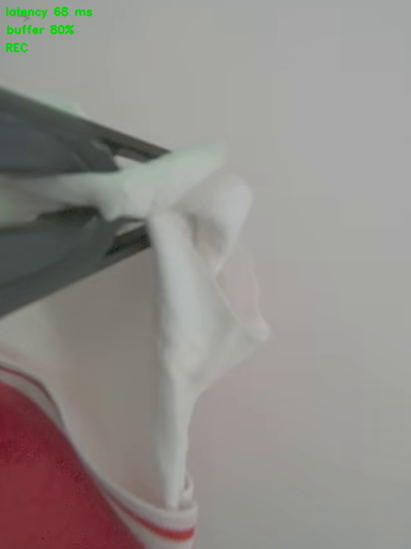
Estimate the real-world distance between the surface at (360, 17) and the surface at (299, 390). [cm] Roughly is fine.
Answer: 18 cm
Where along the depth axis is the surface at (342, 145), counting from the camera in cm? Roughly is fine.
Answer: 22 cm
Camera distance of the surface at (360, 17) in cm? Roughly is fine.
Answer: 21 cm
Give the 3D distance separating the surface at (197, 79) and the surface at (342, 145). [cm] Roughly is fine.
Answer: 8 cm
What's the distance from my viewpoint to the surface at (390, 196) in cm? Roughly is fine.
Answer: 22 cm
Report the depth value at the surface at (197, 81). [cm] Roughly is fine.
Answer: 22 cm
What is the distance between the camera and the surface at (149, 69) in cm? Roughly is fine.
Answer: 22 cm
